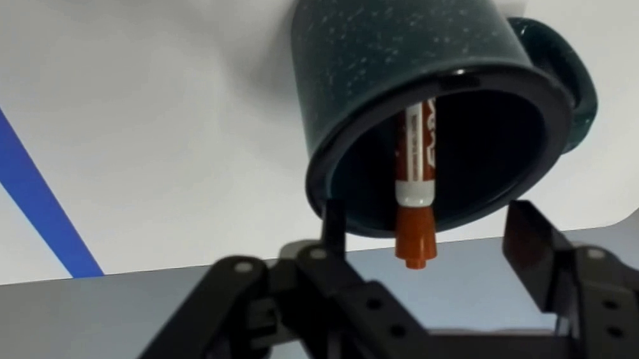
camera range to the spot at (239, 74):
9.5 inches.
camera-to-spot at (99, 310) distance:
41.4 inches.
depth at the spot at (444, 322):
43.5 inches.
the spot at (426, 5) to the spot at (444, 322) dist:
41.7 inches.
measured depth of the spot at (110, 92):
9.5 inches.
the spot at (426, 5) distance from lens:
6.3 inches.
